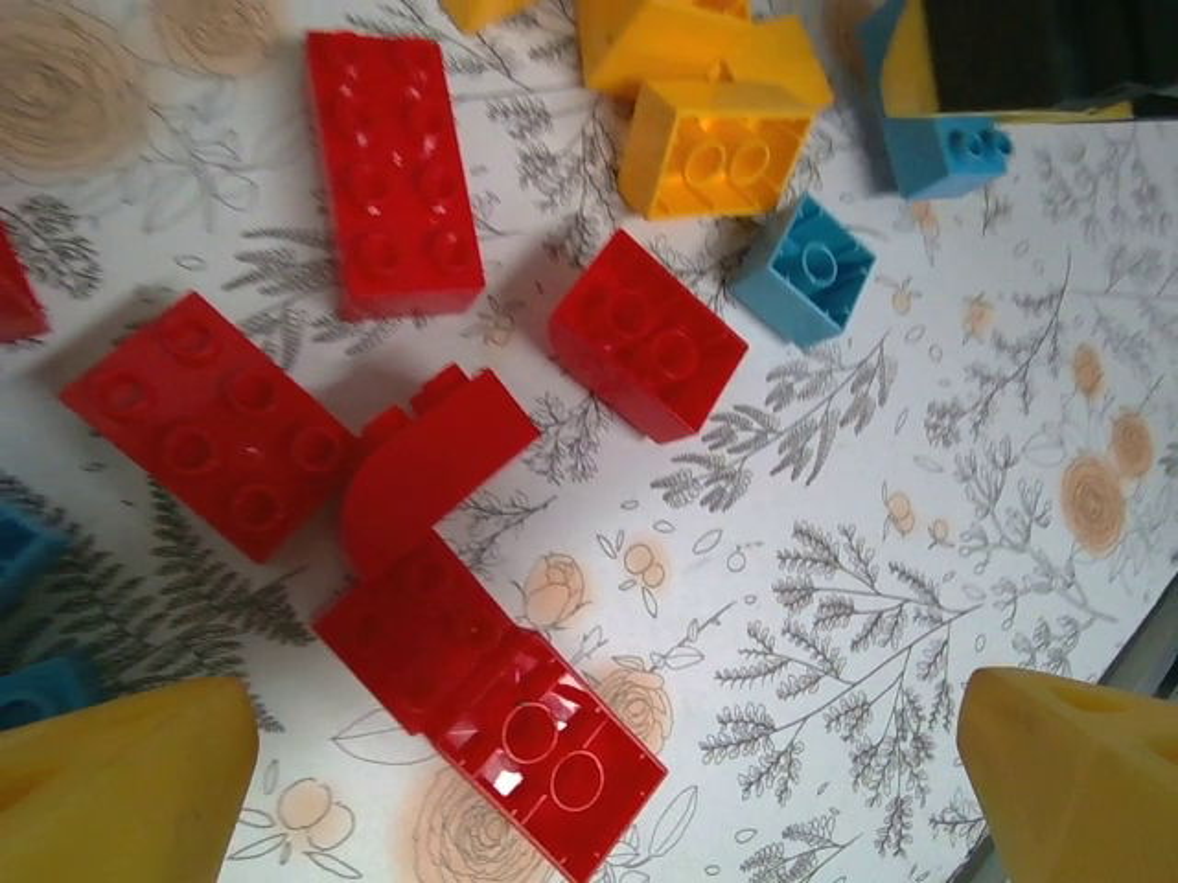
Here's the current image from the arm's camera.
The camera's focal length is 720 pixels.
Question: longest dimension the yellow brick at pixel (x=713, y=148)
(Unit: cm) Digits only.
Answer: 5.2

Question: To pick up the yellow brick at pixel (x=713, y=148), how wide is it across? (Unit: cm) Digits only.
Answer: 3.5

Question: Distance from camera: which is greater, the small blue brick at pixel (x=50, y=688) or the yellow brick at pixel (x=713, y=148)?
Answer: yellow brick

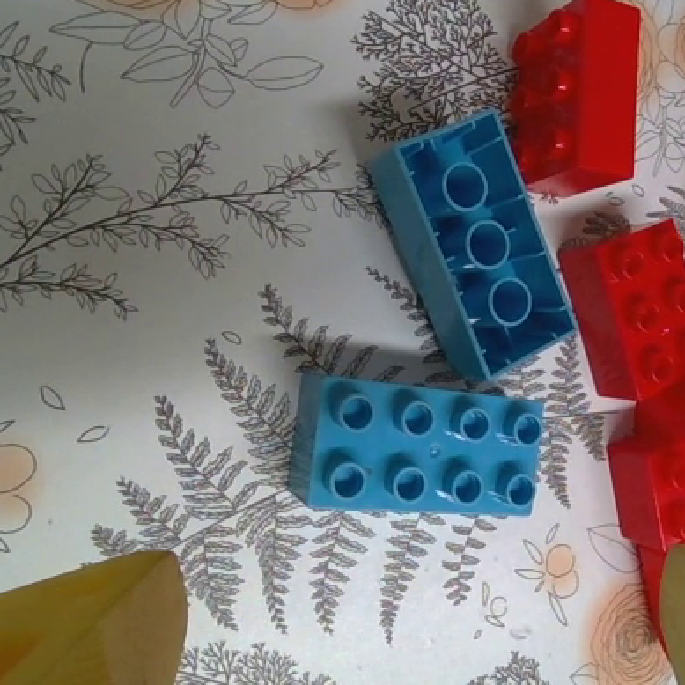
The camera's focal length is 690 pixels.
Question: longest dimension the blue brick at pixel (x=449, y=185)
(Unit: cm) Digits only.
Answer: 6.4

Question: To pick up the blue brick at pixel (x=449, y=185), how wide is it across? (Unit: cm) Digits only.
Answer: 3.7

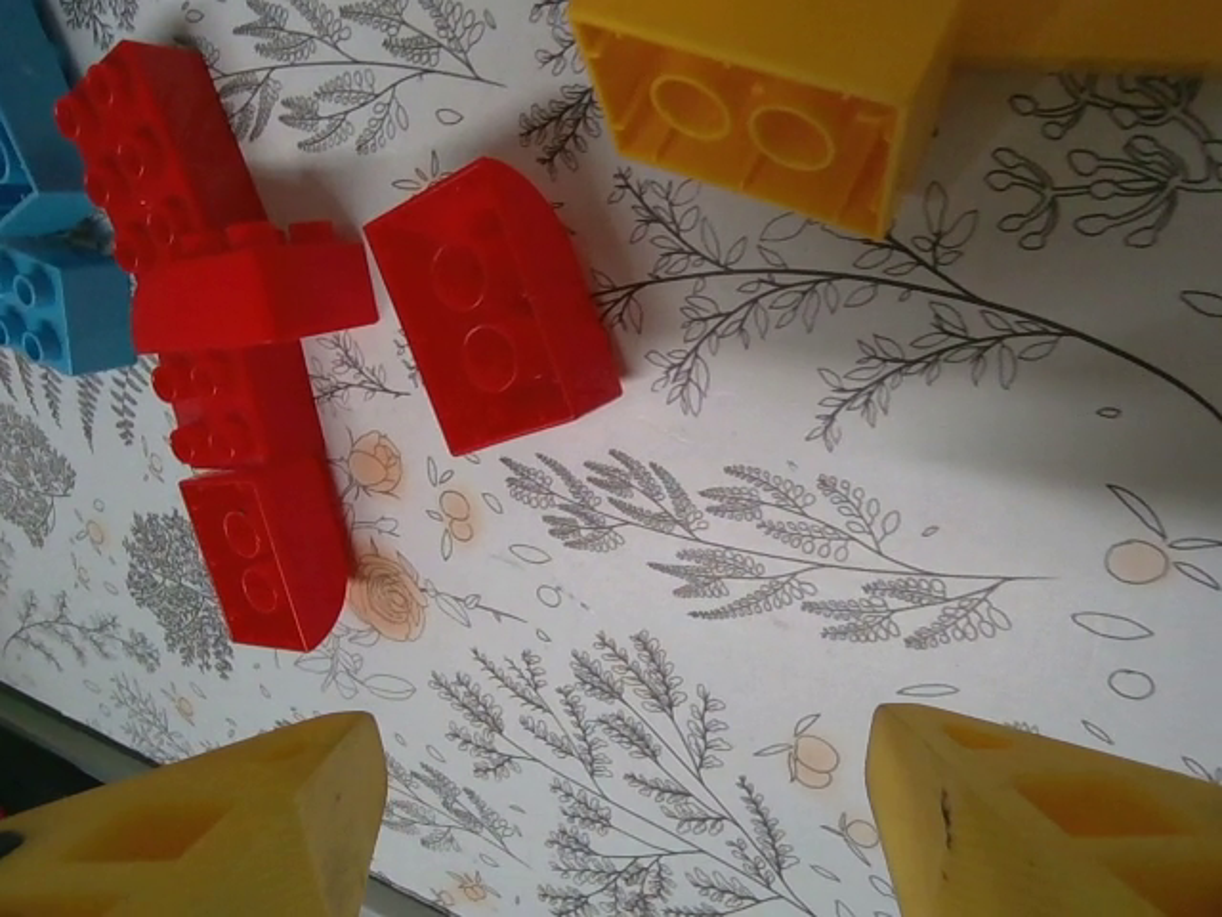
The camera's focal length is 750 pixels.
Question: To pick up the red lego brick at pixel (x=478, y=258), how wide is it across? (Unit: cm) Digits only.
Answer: 3.6

